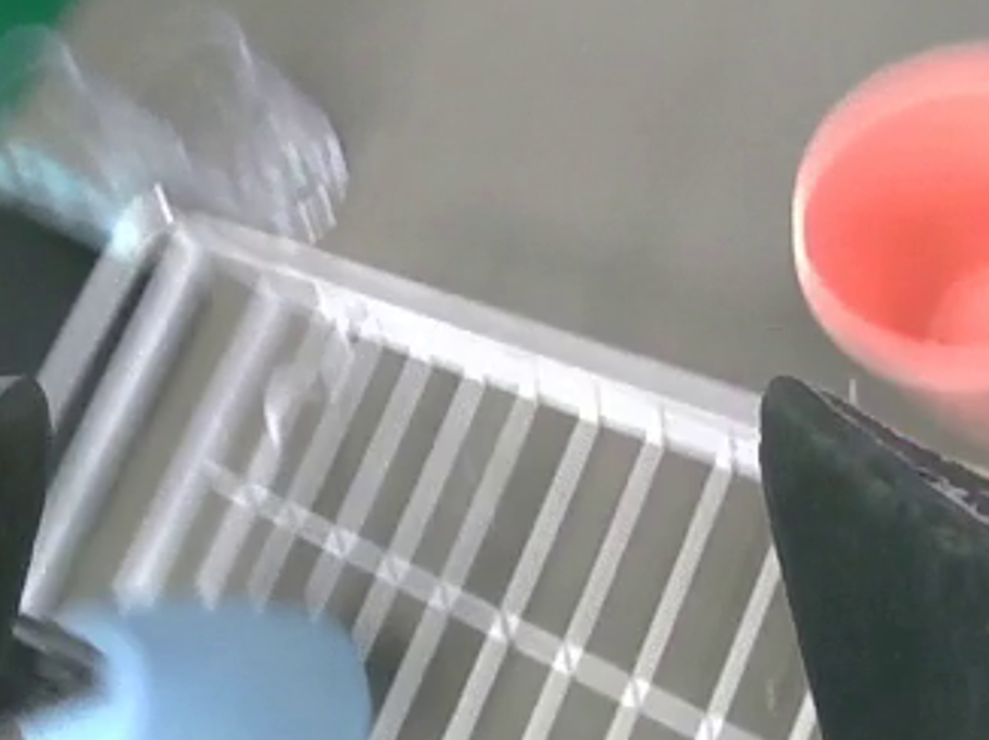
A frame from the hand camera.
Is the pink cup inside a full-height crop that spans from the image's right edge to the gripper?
Yes
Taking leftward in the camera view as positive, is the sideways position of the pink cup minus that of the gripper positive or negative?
Negative
